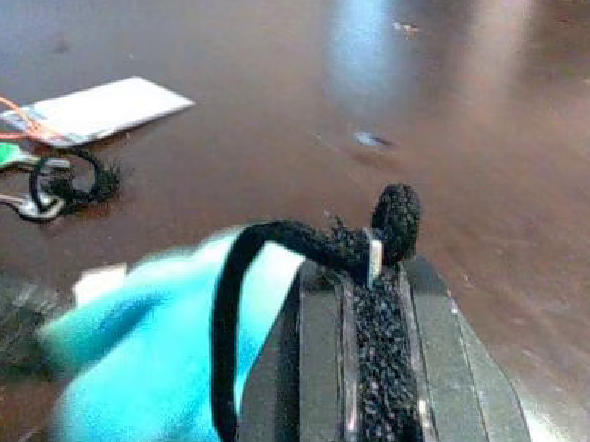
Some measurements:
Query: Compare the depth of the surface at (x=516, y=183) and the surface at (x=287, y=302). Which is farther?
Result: the surface at (x=516, y=183)
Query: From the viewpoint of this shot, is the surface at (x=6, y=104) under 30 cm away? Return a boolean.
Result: false
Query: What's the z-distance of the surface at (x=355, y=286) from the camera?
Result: about 8.7 cm
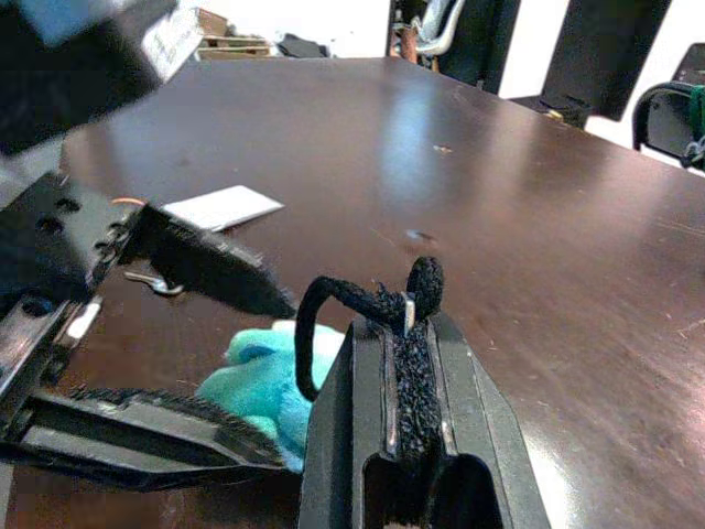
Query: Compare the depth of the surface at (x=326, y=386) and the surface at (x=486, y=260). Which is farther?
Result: the surface at (x=486, y=260)
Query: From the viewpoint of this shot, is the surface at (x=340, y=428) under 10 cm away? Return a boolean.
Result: true
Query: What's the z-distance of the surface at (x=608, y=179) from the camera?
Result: about 50.4 cm
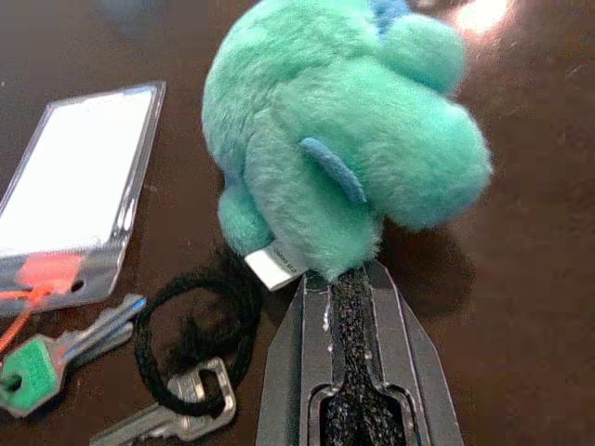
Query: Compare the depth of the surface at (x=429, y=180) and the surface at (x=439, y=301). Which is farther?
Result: the surface at (x=439, y=301)
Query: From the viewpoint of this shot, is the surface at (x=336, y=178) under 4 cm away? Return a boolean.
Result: false
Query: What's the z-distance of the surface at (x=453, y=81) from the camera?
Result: about 9.3 cm
